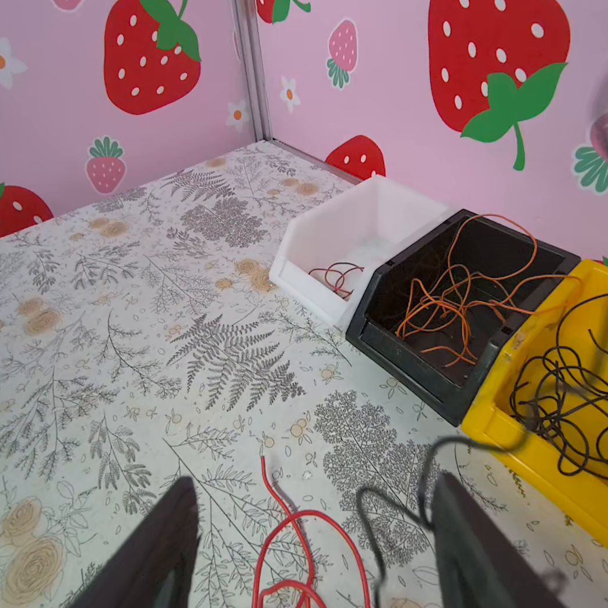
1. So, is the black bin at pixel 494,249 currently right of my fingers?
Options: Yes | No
Yes
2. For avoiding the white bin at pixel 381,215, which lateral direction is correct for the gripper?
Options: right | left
left
